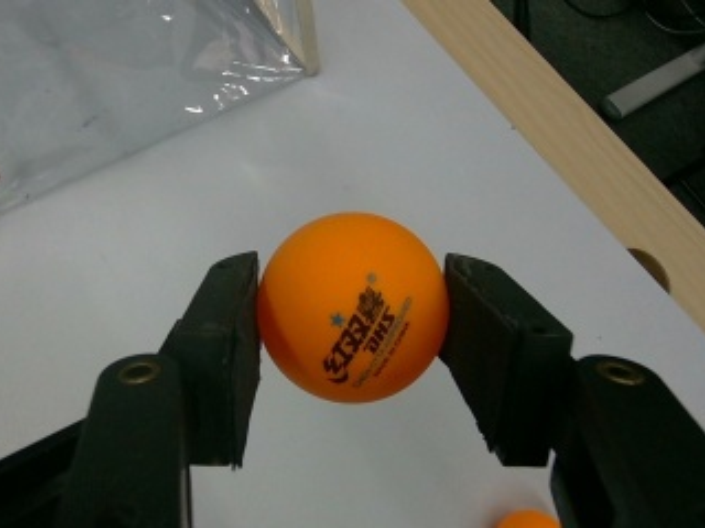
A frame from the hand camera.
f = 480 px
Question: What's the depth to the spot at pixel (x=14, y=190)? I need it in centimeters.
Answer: 27.4 centimeters

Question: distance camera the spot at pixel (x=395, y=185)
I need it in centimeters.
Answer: 33.3 centimeters

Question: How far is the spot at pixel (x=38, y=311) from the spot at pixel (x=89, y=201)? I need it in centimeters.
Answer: 7.2 centimeters

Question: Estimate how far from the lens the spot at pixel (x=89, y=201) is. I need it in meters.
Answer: 0.282 meters

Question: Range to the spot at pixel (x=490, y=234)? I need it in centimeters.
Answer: 33.6 centimeters

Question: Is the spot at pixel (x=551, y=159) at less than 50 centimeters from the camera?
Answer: yes

